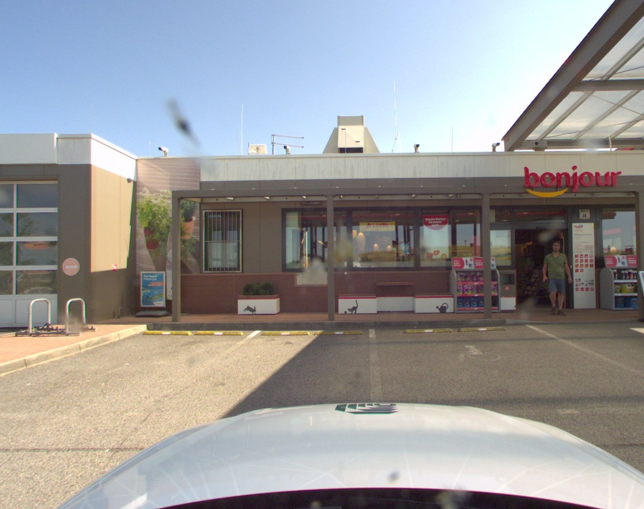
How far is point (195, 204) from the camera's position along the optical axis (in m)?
10.9

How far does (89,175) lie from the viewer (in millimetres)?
9380

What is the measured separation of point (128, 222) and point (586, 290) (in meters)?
12.7

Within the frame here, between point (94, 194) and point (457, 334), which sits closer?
point (457, 334)

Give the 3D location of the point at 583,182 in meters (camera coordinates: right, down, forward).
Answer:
(6.13, -1.68, 8.12)

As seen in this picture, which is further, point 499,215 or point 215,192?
point 499,215

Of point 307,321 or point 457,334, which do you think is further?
point 307,321

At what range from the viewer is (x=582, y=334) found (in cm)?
659

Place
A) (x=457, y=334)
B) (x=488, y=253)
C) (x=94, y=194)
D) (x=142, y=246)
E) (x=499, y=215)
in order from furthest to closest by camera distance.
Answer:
(x=499, y=215) > (x=142, y=246) > (x=94, y=194) > (x=488, y=253) > (x=457, y=334)

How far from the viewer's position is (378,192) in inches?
343

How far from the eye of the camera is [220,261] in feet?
35.2

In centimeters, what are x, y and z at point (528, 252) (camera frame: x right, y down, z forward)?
(828, -7, 1404)

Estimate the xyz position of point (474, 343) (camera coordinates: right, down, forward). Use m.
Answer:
(2.76, 1.58, 6.40)

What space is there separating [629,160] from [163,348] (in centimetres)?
1246

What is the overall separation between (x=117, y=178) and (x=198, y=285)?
134 inches

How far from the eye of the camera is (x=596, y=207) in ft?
31.6

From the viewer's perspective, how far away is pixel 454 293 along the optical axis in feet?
31.0

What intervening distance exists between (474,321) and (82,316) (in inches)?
357

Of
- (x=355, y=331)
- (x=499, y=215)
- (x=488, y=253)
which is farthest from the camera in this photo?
(x=499, y=215)

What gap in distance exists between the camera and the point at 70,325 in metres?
8.98

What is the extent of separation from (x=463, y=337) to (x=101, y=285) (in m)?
8.50

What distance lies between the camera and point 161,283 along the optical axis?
33.9ft

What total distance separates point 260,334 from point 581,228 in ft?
29.5
